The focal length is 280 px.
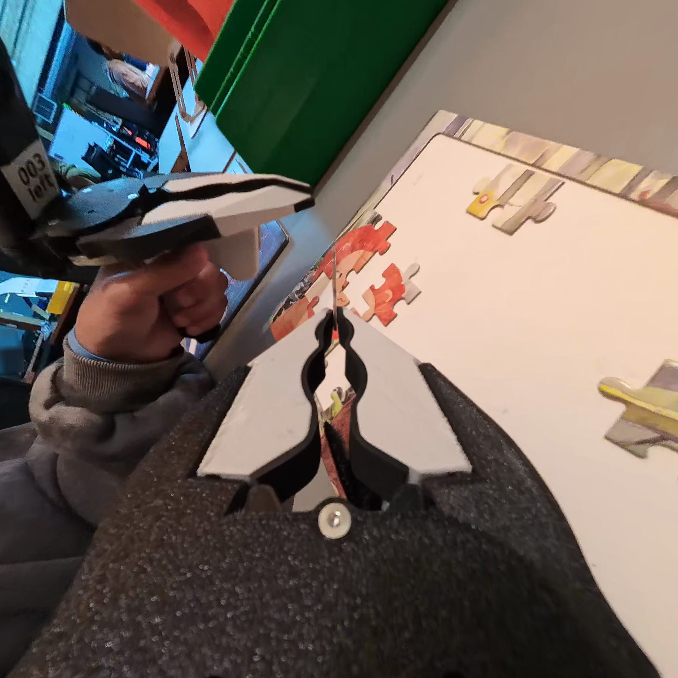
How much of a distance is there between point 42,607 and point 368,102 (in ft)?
1.641

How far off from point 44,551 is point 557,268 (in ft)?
1.455

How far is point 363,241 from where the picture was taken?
8.71 inches

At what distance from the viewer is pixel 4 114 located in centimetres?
14.0

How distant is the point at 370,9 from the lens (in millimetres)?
213

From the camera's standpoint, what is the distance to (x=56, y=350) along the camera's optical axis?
280.4 cm

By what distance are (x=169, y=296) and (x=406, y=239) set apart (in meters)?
0.179

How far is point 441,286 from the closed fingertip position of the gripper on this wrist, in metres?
0.064

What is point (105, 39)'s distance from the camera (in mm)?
757

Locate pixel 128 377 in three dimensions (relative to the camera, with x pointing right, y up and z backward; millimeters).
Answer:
(-173, -32, -234)

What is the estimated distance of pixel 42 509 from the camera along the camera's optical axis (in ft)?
0.886

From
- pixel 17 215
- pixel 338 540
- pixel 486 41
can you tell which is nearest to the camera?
pixel 338 540

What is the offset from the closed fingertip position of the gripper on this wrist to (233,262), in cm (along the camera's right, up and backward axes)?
(-7.4, 3.9, -4.9)

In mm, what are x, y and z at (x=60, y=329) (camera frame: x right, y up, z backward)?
(-2658, 86, -2716)

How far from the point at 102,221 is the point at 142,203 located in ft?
0.113

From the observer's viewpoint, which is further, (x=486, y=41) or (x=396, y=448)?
(x=486, y=41)

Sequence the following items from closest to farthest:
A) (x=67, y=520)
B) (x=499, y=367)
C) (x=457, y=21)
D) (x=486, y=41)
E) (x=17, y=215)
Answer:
(x=499, y=367) < (x=17, y=215) < (x=486, y=41) < (x=457, y=21) < (x=67, y=520)

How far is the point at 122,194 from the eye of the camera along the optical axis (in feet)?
0.603

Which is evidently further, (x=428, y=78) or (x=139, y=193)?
(x=428, y=78)

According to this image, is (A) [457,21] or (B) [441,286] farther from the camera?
(A) [457,21]

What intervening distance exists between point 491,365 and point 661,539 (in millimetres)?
75

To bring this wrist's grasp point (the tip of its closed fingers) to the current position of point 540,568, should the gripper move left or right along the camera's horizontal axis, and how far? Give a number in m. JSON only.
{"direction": "right", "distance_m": 0.035}

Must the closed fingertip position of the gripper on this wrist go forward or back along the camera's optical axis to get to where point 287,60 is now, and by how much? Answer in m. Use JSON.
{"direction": "forward", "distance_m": 0.059}

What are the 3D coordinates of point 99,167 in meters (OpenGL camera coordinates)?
(-2.929, 2.093, -3.473)

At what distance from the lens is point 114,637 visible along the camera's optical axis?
0.039 meters

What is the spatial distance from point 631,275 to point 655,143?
60 millimetres

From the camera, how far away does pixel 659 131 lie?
0.120 metres
